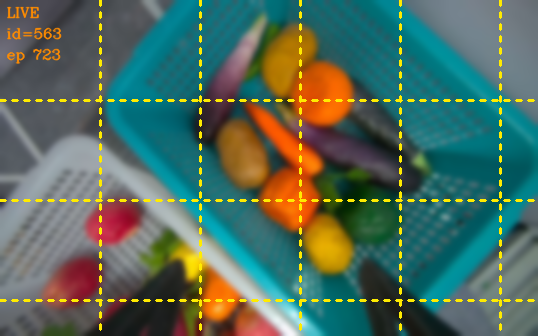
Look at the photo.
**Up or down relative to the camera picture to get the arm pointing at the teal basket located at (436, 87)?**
up

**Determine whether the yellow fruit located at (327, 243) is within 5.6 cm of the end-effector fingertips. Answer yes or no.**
No

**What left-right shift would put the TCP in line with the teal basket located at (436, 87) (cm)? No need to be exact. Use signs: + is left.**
-17

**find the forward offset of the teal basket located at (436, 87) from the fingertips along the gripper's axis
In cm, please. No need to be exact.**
14

